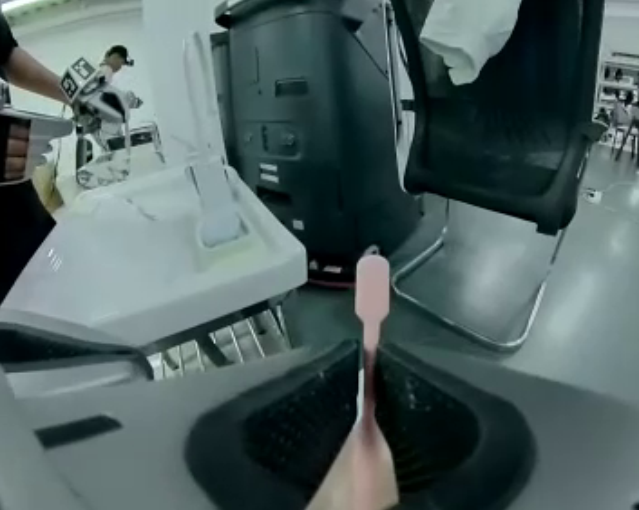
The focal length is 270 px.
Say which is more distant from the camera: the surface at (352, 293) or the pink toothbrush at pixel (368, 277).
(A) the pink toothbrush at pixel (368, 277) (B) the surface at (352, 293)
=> B
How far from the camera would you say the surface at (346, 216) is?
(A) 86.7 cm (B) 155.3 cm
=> A
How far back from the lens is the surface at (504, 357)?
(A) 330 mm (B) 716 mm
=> B
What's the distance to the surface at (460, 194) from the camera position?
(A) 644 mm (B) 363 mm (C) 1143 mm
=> A
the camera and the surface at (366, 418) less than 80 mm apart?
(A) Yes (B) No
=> B
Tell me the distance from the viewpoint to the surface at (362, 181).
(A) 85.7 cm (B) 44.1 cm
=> A
